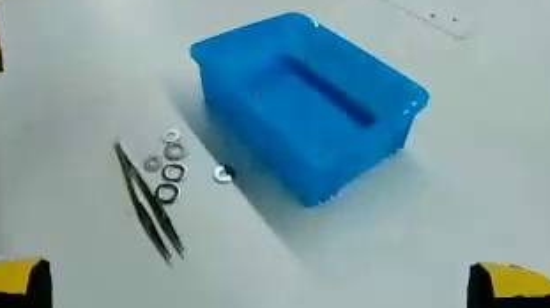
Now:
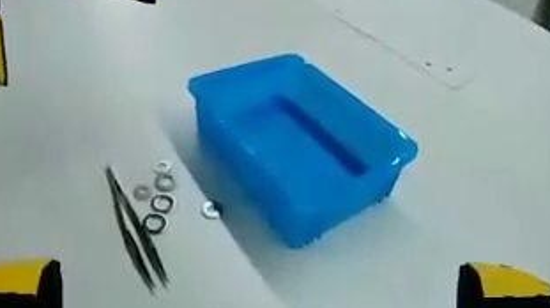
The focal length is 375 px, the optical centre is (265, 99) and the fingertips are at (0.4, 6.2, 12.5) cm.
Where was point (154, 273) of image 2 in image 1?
[168, 243]
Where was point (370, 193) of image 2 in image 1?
[383, 145]
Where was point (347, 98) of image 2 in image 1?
[354, 51]
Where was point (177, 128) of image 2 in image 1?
[184, 96]
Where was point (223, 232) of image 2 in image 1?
[237, 196]
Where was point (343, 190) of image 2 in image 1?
[356, 143]
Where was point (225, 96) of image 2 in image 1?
[229, 59]
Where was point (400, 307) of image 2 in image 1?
[420, 261]
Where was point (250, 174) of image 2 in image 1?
[260, 136]
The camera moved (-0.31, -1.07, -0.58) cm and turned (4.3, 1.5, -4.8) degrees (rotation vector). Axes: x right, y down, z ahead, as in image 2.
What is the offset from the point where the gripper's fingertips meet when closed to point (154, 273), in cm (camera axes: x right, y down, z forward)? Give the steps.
Same point in image 1: (168, 243)
Lens distortion: too large to triangulate
Depth by eye ≈ 22.3 cm
Right of the camera ≈ -7.4 cm
Down from the camera ≈ 11.5 cm
From the fingertips = (right, down, depth) - fingertips = (-7.4, 11.5, 22.3) - (0.4, 6.2, 12.5) = (-7.8, 5.3, 9.8) cm
Between the fingers? no
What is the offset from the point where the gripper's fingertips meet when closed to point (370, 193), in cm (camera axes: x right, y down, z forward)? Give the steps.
Same point in image 1: (383, 145)
Lens distortion: too large to triangulate
Depth by eye ≈ 26.0 cm
Right of the camera ≈ 7.6 cm
Down from the camera ≈ 6.8 cm
From the fingertips = (right, down, depth) - fingertips = (7.6, 6.8, 26.0) - (0.4, 6.2, 12.5) = (7.2, 0.6, 13.5) cm
Between the fingers? no
